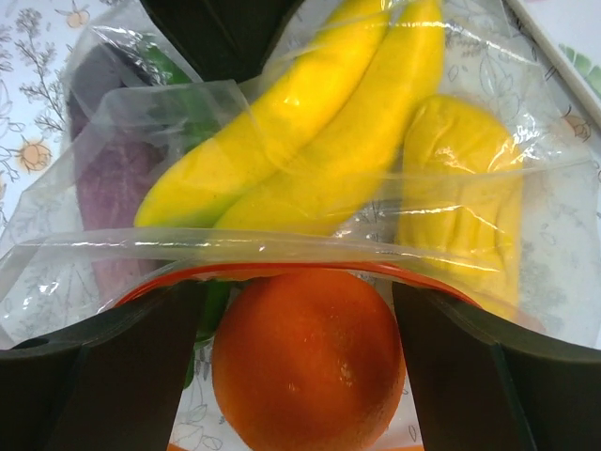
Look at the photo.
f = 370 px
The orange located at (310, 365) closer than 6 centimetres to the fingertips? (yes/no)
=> Yes
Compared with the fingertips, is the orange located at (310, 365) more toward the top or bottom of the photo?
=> Bottom
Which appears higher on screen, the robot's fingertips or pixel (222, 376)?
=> The robot's fingertips
